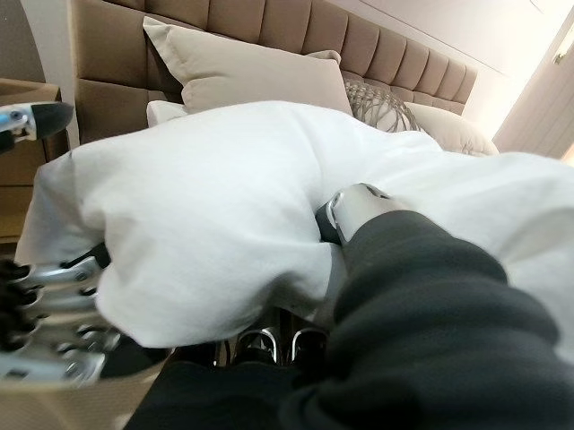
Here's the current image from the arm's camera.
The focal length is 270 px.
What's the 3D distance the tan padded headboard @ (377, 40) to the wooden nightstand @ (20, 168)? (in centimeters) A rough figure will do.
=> 128 cm.
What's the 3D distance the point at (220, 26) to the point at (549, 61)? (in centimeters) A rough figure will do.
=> 218 cm.
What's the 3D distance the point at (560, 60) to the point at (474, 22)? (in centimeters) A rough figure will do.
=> 88 cm.
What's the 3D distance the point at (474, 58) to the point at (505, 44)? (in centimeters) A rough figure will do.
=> 24 cm.
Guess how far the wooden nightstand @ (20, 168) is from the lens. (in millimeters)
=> 593 mm.
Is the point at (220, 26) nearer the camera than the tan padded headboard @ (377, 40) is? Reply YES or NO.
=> YES.
